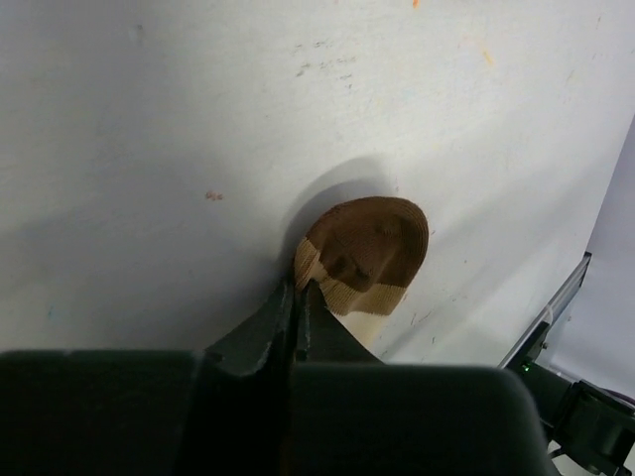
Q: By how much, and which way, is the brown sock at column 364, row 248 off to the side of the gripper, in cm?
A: Right: 2.6 cm.
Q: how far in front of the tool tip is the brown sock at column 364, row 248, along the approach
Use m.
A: About 0.019 m.
